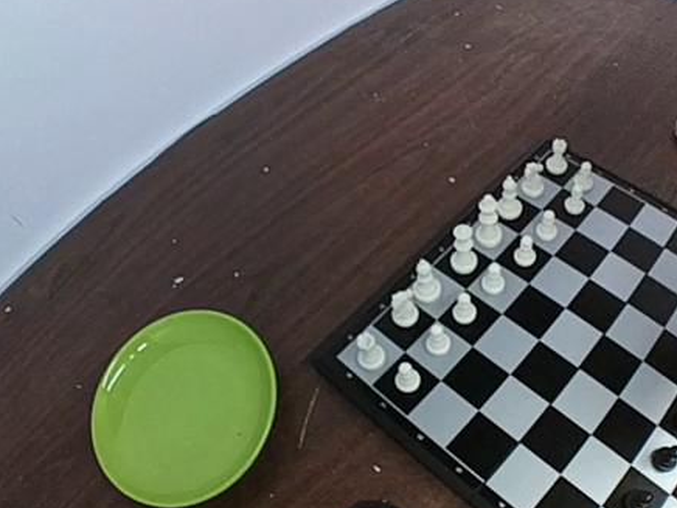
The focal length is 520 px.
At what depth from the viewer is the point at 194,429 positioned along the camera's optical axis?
0.348 meters

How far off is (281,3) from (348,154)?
0.253 meters

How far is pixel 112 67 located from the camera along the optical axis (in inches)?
19.74

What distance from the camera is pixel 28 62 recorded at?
435mm

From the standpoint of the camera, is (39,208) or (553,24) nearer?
(39,208)

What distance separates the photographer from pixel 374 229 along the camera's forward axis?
429 mm

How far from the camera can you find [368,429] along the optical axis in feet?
1.073

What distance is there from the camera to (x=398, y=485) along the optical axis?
0.301 metres

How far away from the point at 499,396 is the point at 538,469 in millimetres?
53

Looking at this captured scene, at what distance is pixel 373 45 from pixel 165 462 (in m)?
0.511

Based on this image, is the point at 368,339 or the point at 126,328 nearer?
the point at 368,339

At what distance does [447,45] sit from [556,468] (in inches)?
19.06

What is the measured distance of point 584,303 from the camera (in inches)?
12.93

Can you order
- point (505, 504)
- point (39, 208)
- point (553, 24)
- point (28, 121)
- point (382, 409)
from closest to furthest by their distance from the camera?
point (505, 504)
point (382, 409)
point (28, 121)
point (39, 208)
point (553, 24)

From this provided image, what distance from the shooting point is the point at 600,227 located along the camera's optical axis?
1.191 feet

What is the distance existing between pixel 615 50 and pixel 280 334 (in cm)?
49.1

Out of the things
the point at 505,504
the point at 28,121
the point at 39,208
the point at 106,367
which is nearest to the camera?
the point at 505,504

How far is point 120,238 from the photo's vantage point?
1.627ft

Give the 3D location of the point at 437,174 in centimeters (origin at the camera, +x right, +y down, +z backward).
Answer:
(8.6, -7.0, -45.1)

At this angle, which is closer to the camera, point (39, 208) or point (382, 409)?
point (382, 409)

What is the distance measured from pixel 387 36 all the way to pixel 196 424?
19.72 inches

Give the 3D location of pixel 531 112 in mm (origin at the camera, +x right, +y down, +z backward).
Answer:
(188, -141, -479)

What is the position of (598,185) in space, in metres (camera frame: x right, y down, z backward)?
(0.210, -0.058, -0.387)
